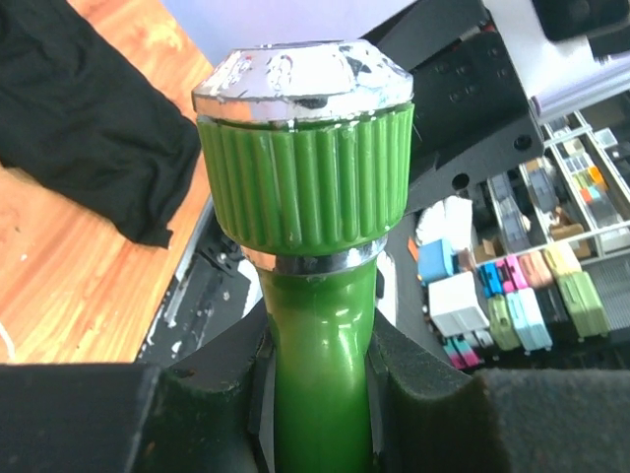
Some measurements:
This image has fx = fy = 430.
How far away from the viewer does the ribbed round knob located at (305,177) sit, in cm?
The ribbed round knob located at (305,177) sits about 7 cm away.

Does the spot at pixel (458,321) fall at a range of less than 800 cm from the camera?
yes

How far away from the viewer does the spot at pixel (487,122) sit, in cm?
20 cm or so.

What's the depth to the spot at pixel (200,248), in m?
It's roughly 0.55 m from the lens.

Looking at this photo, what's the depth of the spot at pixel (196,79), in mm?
The depth is 679 mm.

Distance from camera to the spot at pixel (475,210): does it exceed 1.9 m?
yes

